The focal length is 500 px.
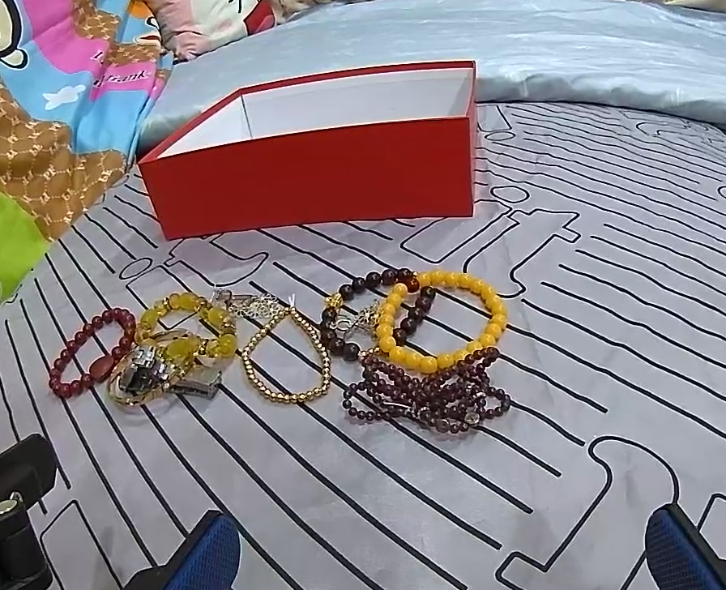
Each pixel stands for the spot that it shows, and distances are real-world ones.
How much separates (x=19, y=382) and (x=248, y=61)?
62.7 centimetres

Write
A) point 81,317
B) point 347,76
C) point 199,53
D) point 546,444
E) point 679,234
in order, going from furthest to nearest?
point 199,53
point 347,76
point 81,317
point 679,234
point 546,444

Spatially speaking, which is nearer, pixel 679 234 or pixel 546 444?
pixel 546 444

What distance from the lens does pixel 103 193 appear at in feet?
1.730

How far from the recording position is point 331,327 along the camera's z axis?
243 mm

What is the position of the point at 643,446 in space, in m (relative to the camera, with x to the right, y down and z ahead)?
(0.106, 0.055, 0.163)

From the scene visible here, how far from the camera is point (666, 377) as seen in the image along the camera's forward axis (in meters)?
0.185

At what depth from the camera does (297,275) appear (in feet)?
0.947

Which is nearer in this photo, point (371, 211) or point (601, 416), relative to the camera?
point (601, 416)

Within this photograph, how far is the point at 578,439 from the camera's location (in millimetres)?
172

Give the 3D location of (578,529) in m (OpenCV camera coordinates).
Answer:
(0.071, 0.078, 0.143)

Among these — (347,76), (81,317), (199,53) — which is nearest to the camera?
(81,317)

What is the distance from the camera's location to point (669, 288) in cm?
22.8

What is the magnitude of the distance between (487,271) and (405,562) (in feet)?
0.531

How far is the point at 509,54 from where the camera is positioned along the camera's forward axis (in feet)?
1.841

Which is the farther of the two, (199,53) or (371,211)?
(199,53)

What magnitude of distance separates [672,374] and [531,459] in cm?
7.9

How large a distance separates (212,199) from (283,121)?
0.180 m

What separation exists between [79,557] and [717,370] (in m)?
0.291

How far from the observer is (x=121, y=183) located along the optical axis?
0.513 meters

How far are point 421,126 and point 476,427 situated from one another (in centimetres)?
17.3

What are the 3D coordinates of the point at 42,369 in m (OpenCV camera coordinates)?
(-0.208, 0.037, 0.273)

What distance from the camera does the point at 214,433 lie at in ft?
0.683
